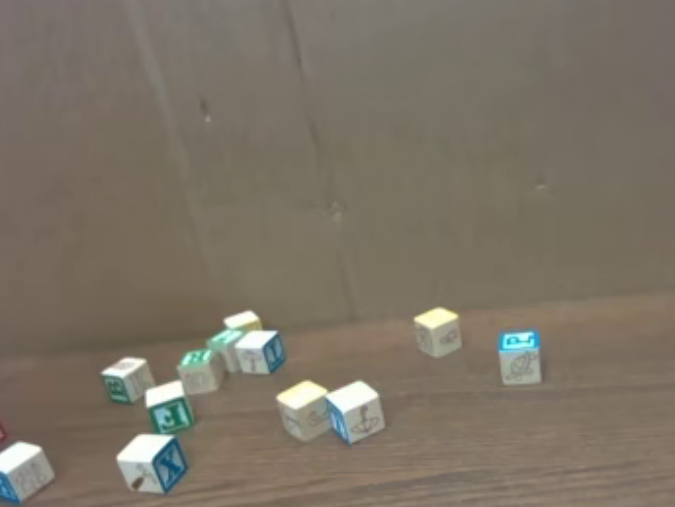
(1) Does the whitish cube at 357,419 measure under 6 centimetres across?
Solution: Yes.
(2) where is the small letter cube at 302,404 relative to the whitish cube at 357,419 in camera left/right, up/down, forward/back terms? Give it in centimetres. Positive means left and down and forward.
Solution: +4.1, -1.0, +1.1
